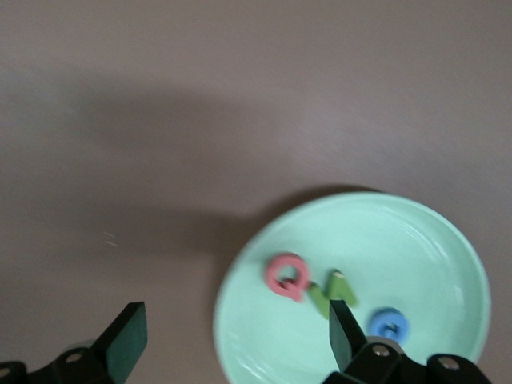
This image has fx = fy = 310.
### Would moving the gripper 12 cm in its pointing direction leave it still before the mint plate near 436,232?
nope

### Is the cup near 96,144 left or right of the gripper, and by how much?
This photo doesn't show any cup.

